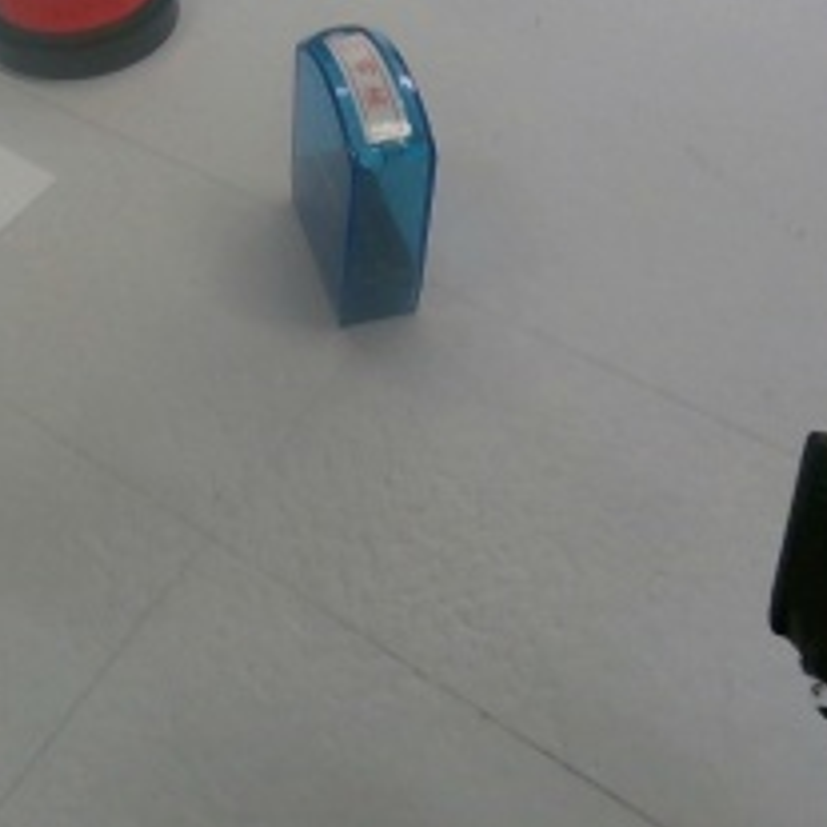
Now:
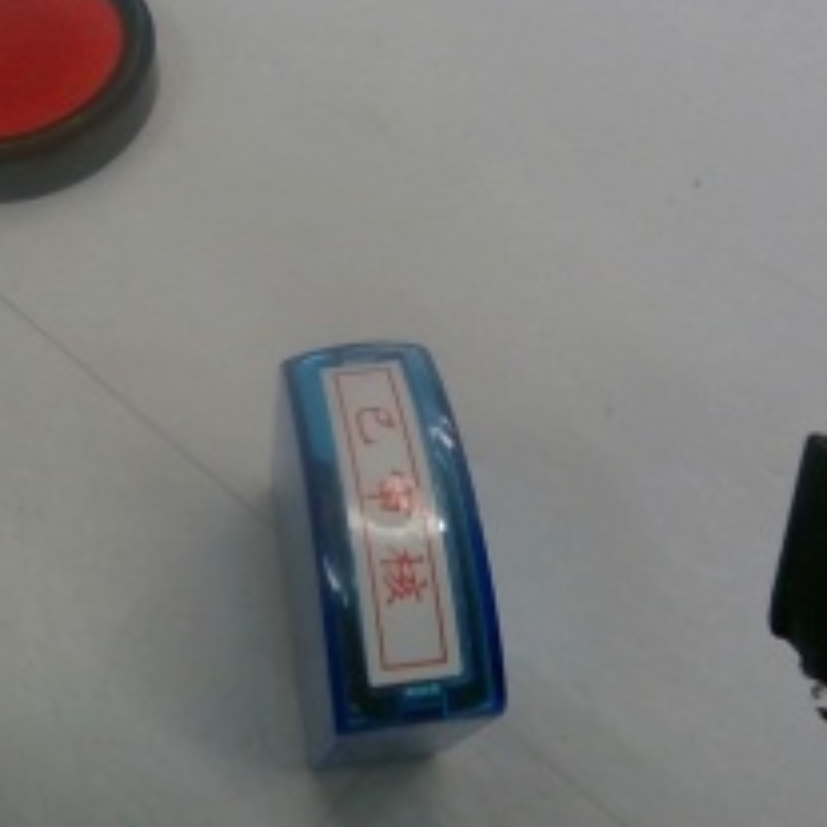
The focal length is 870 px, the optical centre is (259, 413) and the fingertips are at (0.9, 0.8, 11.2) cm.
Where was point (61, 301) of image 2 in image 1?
[136, 125]
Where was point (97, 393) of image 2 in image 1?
[171, 167]
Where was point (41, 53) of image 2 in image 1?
out of view
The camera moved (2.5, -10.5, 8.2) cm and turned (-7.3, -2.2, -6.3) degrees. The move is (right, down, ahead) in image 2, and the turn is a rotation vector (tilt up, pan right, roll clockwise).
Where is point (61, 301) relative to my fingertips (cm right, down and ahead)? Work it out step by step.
Same point in image 1: (136, 125)
Lens distortion: small
Without the rotation = (136, 125) rotated by (7.3, 2.2, 6.3) degrees = (204, -13)
Parallax in y = -13 - 301 = -314 px
Pixels from centre = -13 - 413 = -426 px
Depth = (focal length * move down - pixels from centre * move ahead) / parallax = (870 * (-10.5) - (-426) * 8.2) / (-314) = (-9135 - (-3493.2)) / (-314) = -5641.8 / (-314) = 18.0 cm
Right of the camera = (x - centre x) * depth / focal length = (61 - 259) * 18.0 / 870 = -4.1 cm
Down from the camera = (y - centre y) * depth / focal length = (301 - 413) * 18.0 / 870 = -2.3 cm
From the fingertips = (right, down, depth) - fingertips = (-4.1, -2.3, 18.0) - (0.9, 0.8, 11.2) = (-5.0, -3.1, 6.8) cm
Would the fingertips close on that exact spot? no
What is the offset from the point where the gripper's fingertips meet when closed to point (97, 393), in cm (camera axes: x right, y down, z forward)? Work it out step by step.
Same point in image 1: (171, 167)
Lens distortion: small
Without the rotation = (171, 167) rotated by (7.3, 2.2, 6.3) degrees = (236, 36)
Parallax in y = 36 - 393 = -357 px
Pixels from centre = 36 - 413 = -377 px
Depth = (focal length * move down - pixels from centre * move ahead) / parallax = (870 * (-10.5) - (-377) * 8.2) / (-357) = (-9135 - (-3091.4)) / (-357) = -6043.6 / (-357) = 16.9 cm
Right of the camera = (x - centre x) * depth / focal length = (97 - 259) * 16.9 / 870 = -3.1 cm
Down from the camera = (y - centre y) * depth / focal length = (393 - 413) * 16.9 / 870 = -0.4 cm
From the fingertips = (right, down, depth) - fingertips = (-3.1, -0.4, 16.9) - (0.9, 0.8, 11.2) = (-4.0, -1.2, 5.7) cm
Would the fingertips close on that exact spot? no
